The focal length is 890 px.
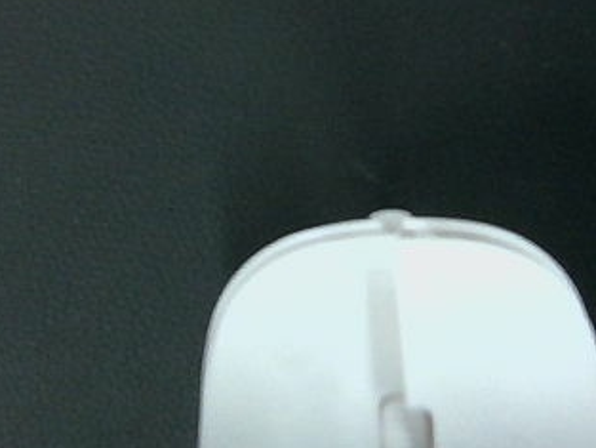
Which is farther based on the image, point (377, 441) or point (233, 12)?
point (233, 12)

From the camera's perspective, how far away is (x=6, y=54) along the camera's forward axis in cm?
16.6

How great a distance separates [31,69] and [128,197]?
30mm

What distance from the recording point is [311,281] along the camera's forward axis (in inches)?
4.74

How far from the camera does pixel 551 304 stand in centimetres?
12.0

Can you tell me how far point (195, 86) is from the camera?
0.166 metres

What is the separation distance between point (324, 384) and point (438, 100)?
6.7 centimetres

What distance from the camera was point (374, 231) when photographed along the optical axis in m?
0.123

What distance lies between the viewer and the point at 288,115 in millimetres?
166

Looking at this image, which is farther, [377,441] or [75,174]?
[75,174]

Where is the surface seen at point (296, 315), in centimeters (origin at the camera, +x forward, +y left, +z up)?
(12.1, 0.0, -1.2)

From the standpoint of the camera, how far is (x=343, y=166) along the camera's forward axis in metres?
0.167

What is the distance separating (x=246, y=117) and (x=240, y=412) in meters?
0.063

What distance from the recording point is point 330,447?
12.1 cm

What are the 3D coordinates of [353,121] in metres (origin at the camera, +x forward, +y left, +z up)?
(0.166, -0.010, 0.019)

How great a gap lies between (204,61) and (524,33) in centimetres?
6.0

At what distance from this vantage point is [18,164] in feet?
0.555

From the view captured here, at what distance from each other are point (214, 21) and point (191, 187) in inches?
1.23

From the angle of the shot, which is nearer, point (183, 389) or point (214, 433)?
point (214, 433)

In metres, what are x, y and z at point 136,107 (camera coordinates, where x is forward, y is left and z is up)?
(0.167, 0.030, 0.022)

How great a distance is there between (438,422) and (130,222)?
0.076 metres
